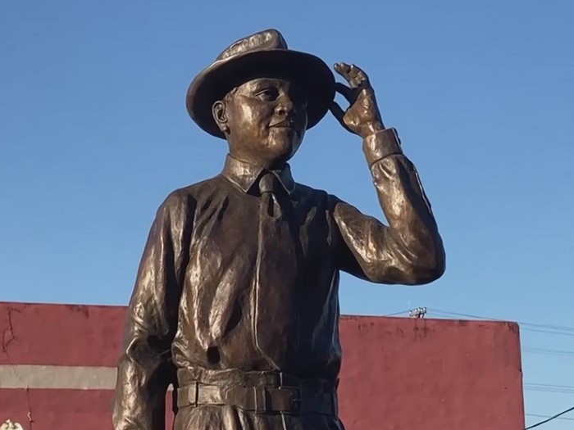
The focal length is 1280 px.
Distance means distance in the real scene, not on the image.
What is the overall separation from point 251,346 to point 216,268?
0.99ft

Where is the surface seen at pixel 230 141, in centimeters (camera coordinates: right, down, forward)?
(-20, -26, 445)

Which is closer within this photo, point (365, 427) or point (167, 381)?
point (167, 381)

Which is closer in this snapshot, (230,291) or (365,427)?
(230,291)

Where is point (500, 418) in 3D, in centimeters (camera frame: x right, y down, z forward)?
(337, 321, 2032)

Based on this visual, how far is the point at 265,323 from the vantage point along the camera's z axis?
3.99 meters

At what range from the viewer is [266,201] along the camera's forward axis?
14.0ft

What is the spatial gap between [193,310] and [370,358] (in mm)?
15724

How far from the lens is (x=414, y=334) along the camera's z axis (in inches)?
786

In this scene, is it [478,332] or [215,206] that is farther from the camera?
[478,332]

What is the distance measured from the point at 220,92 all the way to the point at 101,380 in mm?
14232

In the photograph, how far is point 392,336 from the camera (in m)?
19.8

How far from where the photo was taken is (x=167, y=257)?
418cm

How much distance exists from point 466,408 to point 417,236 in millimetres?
16451

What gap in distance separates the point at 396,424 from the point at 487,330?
2.19 m

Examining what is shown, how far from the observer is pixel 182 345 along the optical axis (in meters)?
4.09

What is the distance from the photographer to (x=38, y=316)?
18002 mm

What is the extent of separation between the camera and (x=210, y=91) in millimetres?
4510

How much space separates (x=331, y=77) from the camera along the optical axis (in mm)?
4487

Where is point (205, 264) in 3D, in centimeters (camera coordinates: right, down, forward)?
(-26, 16, 414)

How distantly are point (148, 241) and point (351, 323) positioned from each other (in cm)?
1541
